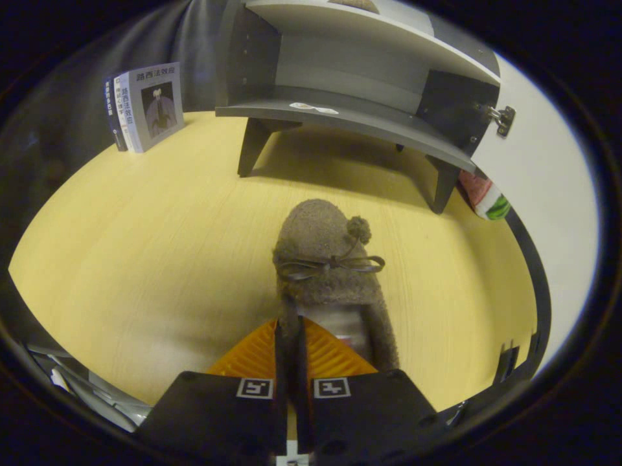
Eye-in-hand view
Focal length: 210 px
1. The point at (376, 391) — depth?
2.2 in
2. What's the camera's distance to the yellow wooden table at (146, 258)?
7.3 in
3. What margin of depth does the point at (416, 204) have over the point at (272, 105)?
4.8 in
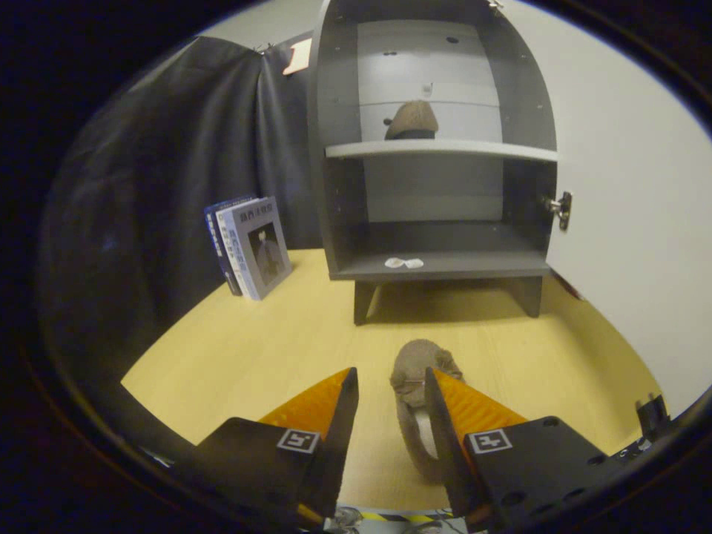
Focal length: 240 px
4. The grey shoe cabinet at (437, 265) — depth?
13.6 in
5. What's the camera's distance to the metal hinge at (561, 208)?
9.1 in
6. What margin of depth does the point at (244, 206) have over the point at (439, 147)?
8.7 in
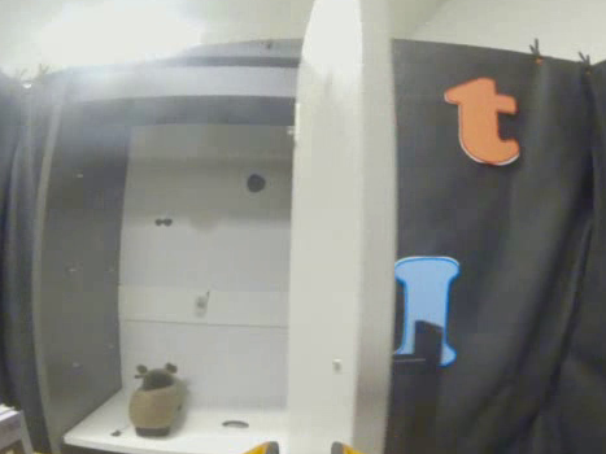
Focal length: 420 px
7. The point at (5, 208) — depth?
38.8 in
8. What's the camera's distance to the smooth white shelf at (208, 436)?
21.8 in
